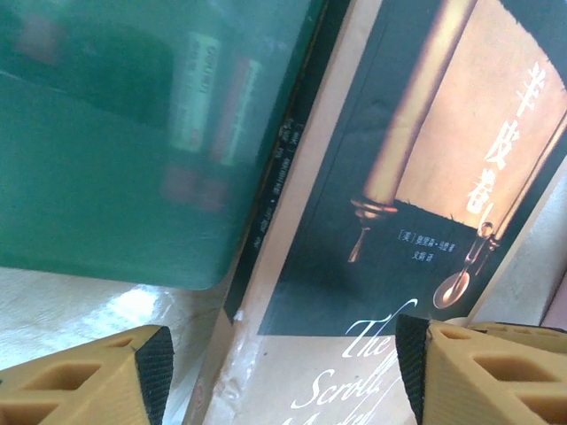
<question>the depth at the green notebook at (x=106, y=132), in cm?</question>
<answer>The green notebook at (x=106, y=132) sits about 6.9 centimeters away.</answer>
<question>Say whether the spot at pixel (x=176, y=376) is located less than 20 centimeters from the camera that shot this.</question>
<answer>yes</answer>
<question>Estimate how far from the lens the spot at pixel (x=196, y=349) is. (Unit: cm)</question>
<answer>12.5 centimeters from the camera.</answer>
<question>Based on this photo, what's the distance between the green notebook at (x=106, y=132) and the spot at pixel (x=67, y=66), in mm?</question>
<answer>I get 13 millimeters.</answer>
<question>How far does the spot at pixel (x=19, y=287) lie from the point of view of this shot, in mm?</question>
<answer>I'd say 95 millimeters.</answer>
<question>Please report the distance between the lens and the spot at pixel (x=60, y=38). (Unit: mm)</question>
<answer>Roughly 61 millimeters from the viewpoint.</answer>
